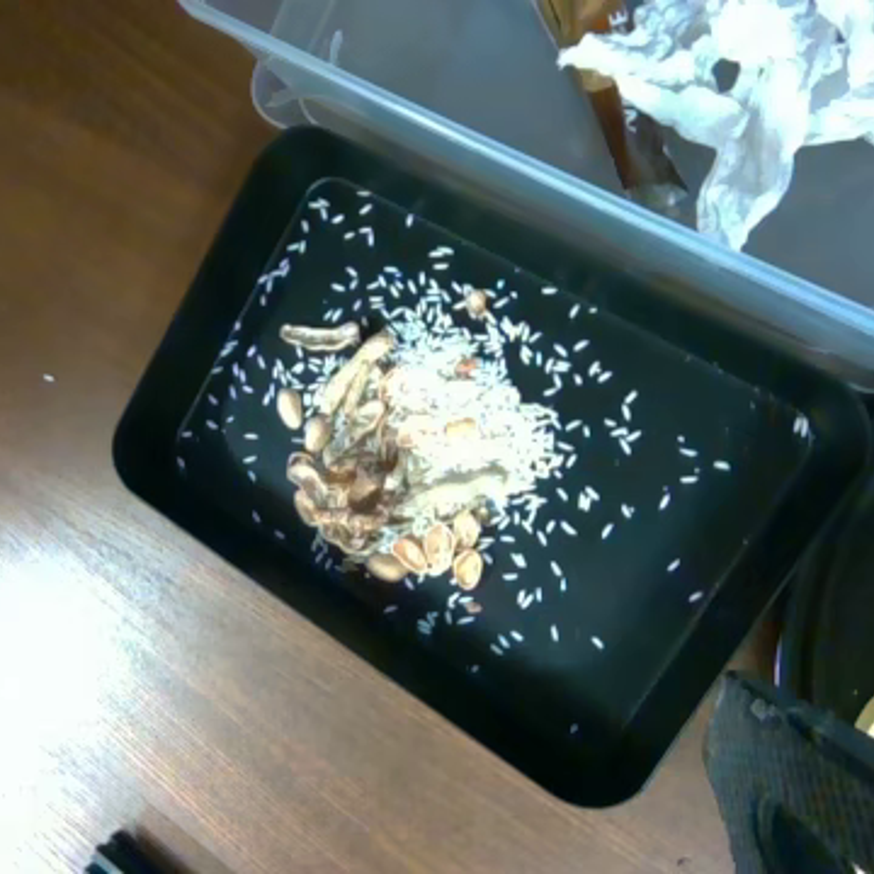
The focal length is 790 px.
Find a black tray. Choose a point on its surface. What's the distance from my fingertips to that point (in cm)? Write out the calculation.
Where the fingertips would meet: pixel (324, 718), depth: about 9.5 cm
Black tray: pixel (576, 702), depth: about 34.0 cm
Forward = object depth - fingertip depth = 34.0 - 9.5 = 24.5 cm
Right of the fingertips: about 10.6 cm
Down from the fingertips: about 8.0 cm
Total distance = sqrt(forward^2 + right^2 + down^2) = sqrt(24.5^2 + 10.6^2 + 8.0^2) = 27.9 cm
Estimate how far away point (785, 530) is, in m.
0.31
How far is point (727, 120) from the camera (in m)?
0.30
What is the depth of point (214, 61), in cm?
41.2
